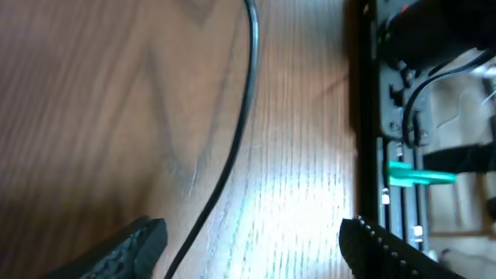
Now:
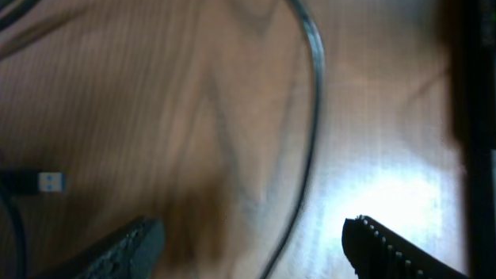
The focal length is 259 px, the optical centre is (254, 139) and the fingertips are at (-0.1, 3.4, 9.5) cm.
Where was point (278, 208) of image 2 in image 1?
[208, 177]
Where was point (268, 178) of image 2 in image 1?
[200, 150]
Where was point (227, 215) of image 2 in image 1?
[158, 181]
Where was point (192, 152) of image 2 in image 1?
[126, 119]
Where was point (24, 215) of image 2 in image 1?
out of view
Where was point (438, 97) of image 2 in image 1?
[341, 96]
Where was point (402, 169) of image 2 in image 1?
[313, 149]
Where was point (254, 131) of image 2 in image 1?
[189, 107]
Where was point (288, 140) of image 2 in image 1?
[221, 117]
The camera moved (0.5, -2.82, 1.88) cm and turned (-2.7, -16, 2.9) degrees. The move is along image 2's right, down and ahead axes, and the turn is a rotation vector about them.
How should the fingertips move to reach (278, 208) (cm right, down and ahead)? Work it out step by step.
In image 1: (208, 177)
Lens distortion: small
Without the rotation = (208, 177) rotated by (2.7, 16, -2.9) degrees = (283, 165)
Shift in y = 165 - 208 = -43 px
Pixels from centre = 165 - 139 = 26 px
Depth = (focal length * move down - pixels from centre * move ahead) / shift = (259 * (-2.82) - 26 * 1.88) / (-43) = (-730.38 - 48.88) / (-43) = -779.26 / (-43) = 18.1 cm
Right of the camera = (x - centre x) * depth / focal length = (278 - 254) * 18.1 / 259 = 1.7 cm
Down from the camera = (y - centre y) * depth / focal length = (208 - 139) * 18.1 / 259 = 4.8 cm
From the fingertips = (right, down, depth) - fingertips = (1.7, 4.8, 18.1) - (-0.1, 3.4, 9.5) = (1.8, 1.4, 8.6) cm
Is that point where the fingertips would close? no
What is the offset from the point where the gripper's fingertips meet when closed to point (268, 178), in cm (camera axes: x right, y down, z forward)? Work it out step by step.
In image 1: (200, 150)
Lens distortion: small
Without the rotation = (200, 150) rotated by (2.7, 16, -2.9) degrees = (273, 138)
Shift in y = 138 - 178 = -40 px
Pixels from centre = 138 - 139 = -1 px
Depth = (focal length * move down - pixels from centre * move ahead) / shift = (259 * (-2.82) - (-1) * 1.88) / (-40) = (-730.38 - (-1.88)) / (-40) = -728.5 / (-40) = 18.2 cm
Right of the camera = (x - centre x) * depth / focal length = (268 - 254) * 18.2 / 259 = 1.0 cm
Down from the camera = (y - centre y) * depth / focal length = (178 - 139) * 18.2 / 259 = 2.7 cm
From the fingertips = (right, down, depth) - fingertips = (1.0, 2.7, 18.2) - (-0.1, 3.4, 9.5) = (1.1, -0.7, 8.7) cm
Is that point where the fingertips would close? no
